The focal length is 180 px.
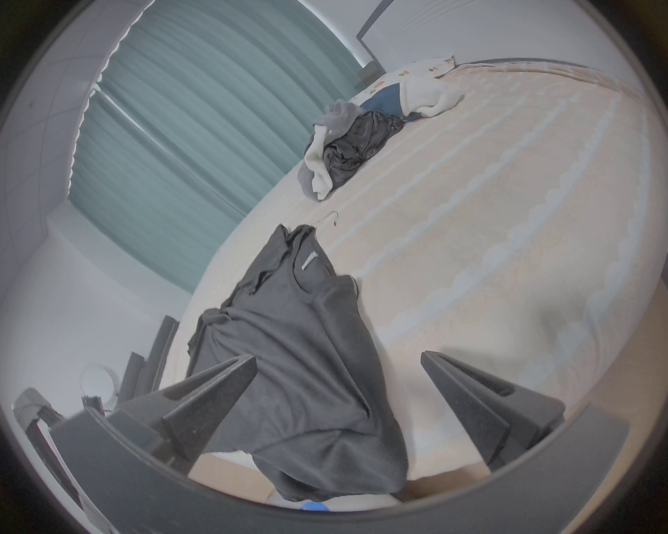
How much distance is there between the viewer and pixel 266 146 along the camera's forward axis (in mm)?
1320

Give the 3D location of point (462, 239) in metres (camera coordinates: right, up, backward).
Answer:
(0.109, 0.023, -0.131)

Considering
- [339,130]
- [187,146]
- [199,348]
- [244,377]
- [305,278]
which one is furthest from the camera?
[187,146]

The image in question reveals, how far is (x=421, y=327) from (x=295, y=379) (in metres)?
0.128

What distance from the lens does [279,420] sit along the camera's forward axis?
14.0cm

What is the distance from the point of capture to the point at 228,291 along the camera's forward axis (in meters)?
0.485

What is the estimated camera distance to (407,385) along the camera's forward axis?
0.103 m

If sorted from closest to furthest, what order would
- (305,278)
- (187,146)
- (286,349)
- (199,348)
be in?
(286,349), (305,278), (199,348), (187,146)

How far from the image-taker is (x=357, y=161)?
0.360 m

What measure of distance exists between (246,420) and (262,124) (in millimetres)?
1774

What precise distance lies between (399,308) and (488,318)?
6.6 centimetres

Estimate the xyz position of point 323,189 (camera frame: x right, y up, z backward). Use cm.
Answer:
(-2.0, 16.0, -35.8)

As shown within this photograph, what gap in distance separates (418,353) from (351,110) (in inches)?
18.19

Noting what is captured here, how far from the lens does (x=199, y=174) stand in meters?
1.337

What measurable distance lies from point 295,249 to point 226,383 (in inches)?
10.64

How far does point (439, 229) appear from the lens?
153 millimetres

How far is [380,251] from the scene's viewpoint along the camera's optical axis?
0.621 feet

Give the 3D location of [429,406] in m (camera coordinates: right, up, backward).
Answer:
(0.059, -0.086, -0.086)

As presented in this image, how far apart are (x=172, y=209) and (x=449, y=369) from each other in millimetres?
2350

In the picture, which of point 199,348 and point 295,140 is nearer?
point 199,348

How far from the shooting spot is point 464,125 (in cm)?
20.7

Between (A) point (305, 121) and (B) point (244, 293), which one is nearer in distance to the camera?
(B) point (244, 293)

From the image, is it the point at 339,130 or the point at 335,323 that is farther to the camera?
the point at 339,130
